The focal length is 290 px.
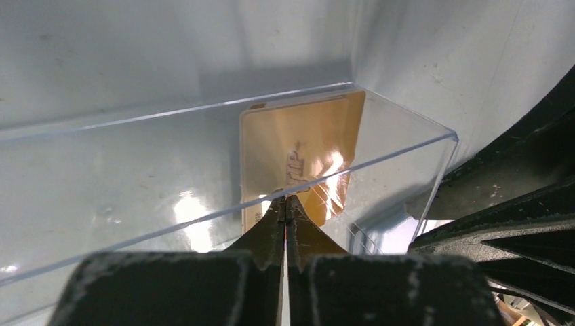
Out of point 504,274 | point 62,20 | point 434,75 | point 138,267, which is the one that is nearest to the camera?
point 138,267

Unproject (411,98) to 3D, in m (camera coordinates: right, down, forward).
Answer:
(0.078, -0.041, 0.185)

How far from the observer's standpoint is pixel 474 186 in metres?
0.146

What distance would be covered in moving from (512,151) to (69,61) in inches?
6.96

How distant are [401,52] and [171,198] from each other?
0.142 metres

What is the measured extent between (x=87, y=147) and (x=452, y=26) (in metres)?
0.195

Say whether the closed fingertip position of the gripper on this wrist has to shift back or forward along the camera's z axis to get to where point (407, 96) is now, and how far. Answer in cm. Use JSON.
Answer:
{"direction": "forward", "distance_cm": 3.3}

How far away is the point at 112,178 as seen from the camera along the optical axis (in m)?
0.118

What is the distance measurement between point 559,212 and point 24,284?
0.212 m

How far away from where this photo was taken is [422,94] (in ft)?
0.618

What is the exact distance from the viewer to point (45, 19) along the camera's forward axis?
0.084m

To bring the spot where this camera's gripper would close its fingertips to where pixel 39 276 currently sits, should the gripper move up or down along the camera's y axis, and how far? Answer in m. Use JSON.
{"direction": "down", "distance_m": 0.030}

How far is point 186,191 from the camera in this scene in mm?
140

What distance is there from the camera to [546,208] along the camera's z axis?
10.4 cm

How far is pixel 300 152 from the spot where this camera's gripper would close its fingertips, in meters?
0.026

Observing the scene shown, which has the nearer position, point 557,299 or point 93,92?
point 93,92

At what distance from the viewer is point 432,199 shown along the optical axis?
158 millimetres

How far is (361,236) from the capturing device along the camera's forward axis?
0.807ft

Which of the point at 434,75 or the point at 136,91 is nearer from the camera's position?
the point at 136,91

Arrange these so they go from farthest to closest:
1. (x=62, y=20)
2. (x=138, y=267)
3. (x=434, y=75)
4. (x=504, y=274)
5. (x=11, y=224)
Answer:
(x=434, y=75) > (x=504, y=274) > (x=11, y=224) > (x=62, y=20) > (x=138, y=267)

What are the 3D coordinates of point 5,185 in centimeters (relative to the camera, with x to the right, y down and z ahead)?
(-9.9, 0.8, 10.1)

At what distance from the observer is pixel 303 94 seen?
0.468 feet

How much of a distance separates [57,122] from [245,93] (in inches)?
2.70

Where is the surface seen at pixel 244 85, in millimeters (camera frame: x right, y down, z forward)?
(-19, -34, 125)

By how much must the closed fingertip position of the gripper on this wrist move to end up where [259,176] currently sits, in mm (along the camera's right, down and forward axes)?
(-14, -12, 3)

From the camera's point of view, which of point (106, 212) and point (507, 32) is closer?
point (106, 212)

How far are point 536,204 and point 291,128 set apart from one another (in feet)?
0.342
